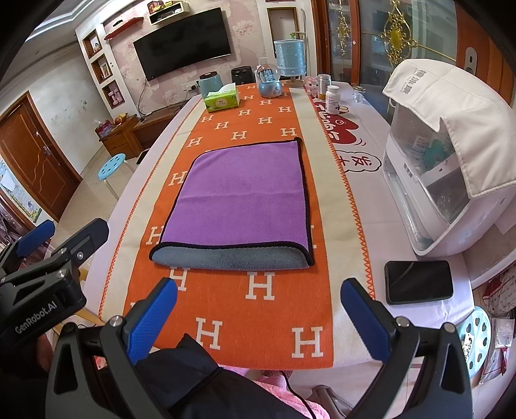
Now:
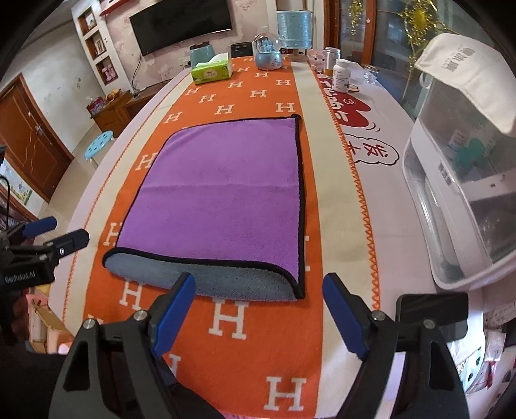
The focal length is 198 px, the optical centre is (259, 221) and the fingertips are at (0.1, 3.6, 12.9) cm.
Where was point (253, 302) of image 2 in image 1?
[278, 271]
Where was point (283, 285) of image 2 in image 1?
[298, 256]
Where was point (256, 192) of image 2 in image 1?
[272, 198]
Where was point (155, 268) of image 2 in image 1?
[199, 255]
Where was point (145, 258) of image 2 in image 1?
[191, 248]
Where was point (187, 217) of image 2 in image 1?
[221, 217]
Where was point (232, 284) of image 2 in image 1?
[261, 259]
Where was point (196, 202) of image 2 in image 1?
[226, 207]
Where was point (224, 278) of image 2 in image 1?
[256, 256]
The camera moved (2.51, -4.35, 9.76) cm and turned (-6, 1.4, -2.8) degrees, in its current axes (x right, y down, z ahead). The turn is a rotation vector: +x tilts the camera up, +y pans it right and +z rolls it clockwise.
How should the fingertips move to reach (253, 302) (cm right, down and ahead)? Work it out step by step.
Match in image 1: (278, 271)
Lens distortion: small
Without the rotation = (278, 271) rotated by (6, -1.4, 2.8) degrees = (271, 250)
Disparity in y = 250 − 302 = -52 px
Pixels from centre = 250 − 221 = 29 px
Depth = (focal length × move down − pixels from centre × move ahead) / disparity = (198 × (-4.35) − 29 × 9.76) / (-52) = (-861.3 − 283.04) / (-52) = -1144.34 / (-52) = 22.0 cm
Right of the camera ≈ -0.6 cm
Down from the camera ≈ 9.5 cm
Offset = (right, down, depth) − fingertips = (-0.6, 9.5, 22.0) − (0.1, 3.6, 12.9) = (-0.7, 5.9, 9.1) cm
If I closed now, would that point be between the fingertips? no
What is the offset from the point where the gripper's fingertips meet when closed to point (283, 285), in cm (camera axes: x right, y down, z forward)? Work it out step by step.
Match in image 1: (298, 256)
Lens distortion: small
Without the rotation = (298, 256) rotated by (6, -1.4, 2.8) degrees = (291, 237)
Disparity in y = 237 − 285 = -48 px
Pixels from centre = 237 − 221 = 16 px
Depth = (focal length × move down − pixels from centre × move ahead) / disparity = (198 × (-4.35) − 16 × 9.76) / (-48) = (-861.3 − 156.16) / (-48) = -1017.46 / (-48) = 21.2 cm
Right of the camera ≈ 2.7 cm
Down from the camera ≈ 7.1 cm
Offset = (right, down, depth) − fingertips = (2.7, 7.1, 21.2) − (0.1, 3.6, 12.9) = (2.6, 3.5, 8.3) cm
If I closed now, would that point be between the fingertips? no
